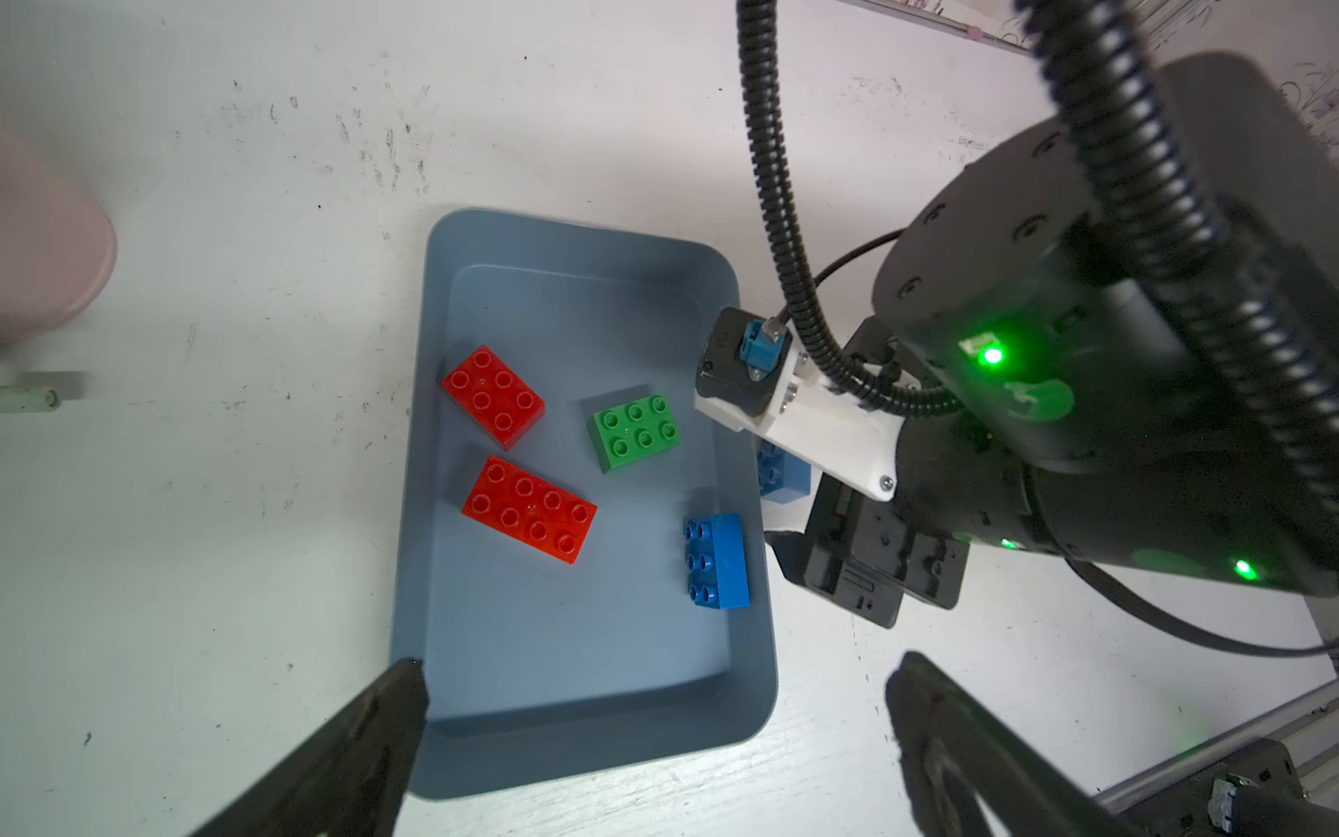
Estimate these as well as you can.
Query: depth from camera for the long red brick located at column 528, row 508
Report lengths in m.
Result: I'd say 0.25 m.
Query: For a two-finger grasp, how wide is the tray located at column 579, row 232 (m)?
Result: About 0.19 m.
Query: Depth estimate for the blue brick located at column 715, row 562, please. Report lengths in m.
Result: Estimated at 0.26 m.
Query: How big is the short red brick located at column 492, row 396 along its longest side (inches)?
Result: I'd say 2 in.
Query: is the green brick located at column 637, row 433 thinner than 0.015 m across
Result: no
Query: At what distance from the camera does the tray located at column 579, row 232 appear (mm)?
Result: It's 293 mm away.
